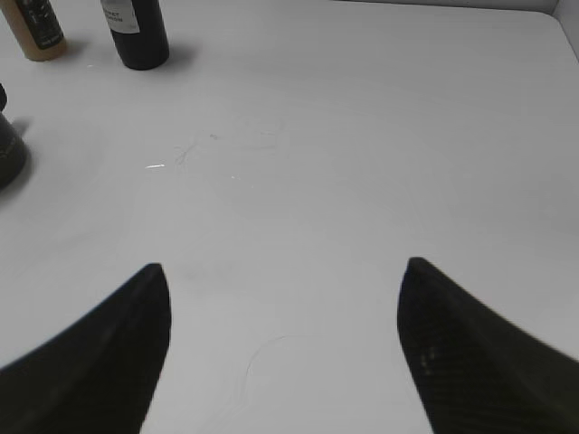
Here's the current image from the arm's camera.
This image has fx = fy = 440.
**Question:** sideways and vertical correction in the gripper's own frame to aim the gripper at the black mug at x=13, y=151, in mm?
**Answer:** Move 245 mm left and 55 mm down.

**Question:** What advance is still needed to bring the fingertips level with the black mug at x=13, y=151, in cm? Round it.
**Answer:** Close to 30 cm.

